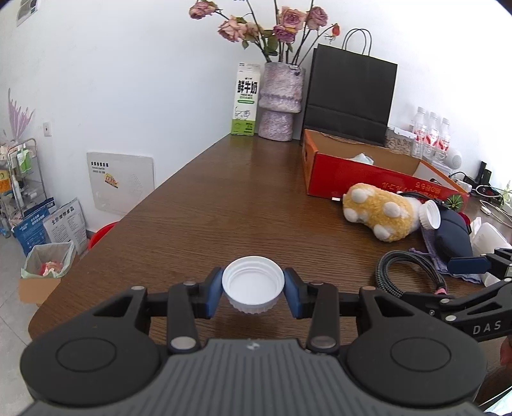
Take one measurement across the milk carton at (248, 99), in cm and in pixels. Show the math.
Physical size ≈ 7.2 cm
Endpoints: (234, 98), (258, 101)
Size in the image = √((258 - 234)² + (101 - 98)²) = 24 px
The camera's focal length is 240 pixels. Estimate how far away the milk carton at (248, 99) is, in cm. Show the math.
Distance = focal length × physical size / size in the image = 240 × 7.2 / 24 = 72.0 cm
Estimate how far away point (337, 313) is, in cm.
7.6
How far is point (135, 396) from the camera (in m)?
0.04
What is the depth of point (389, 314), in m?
0.08
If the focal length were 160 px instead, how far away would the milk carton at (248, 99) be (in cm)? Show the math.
Distance = focal length × physical size / size in the image = 160 × 7.2 / 24 = 48.0 cm
